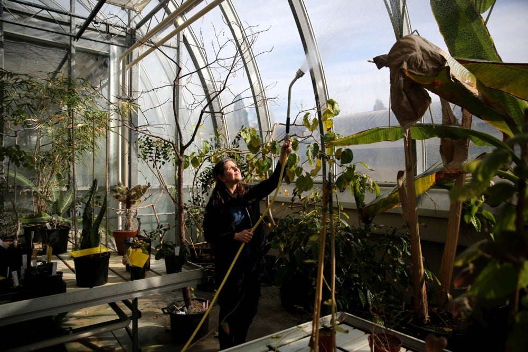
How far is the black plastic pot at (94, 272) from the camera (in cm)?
218.8
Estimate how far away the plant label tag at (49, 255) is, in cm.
241.2
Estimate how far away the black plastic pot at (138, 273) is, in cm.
230.7
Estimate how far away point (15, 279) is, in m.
2.047
